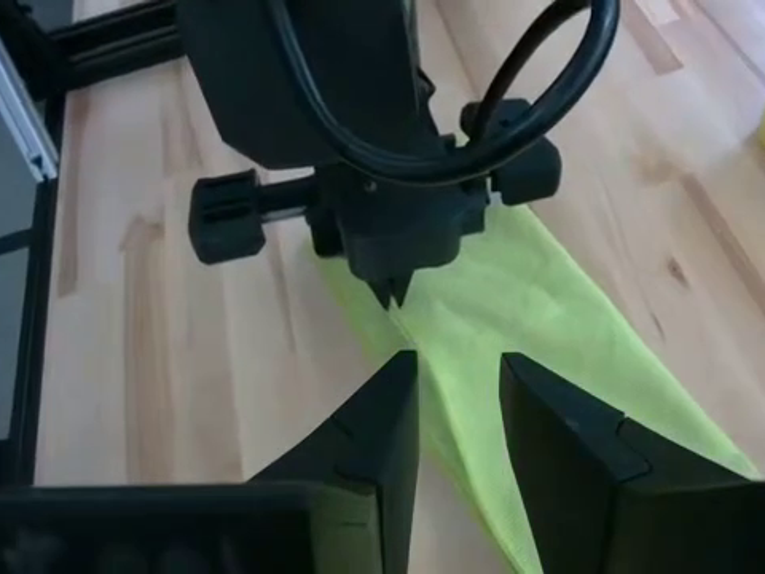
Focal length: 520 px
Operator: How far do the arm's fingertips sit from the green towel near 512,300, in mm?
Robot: It's 243 mm.
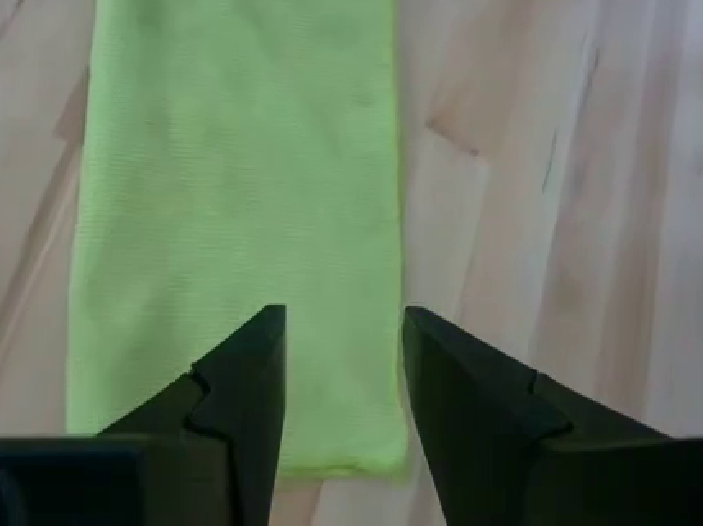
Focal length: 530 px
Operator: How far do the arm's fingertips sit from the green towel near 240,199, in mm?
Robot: It's 131 mm.
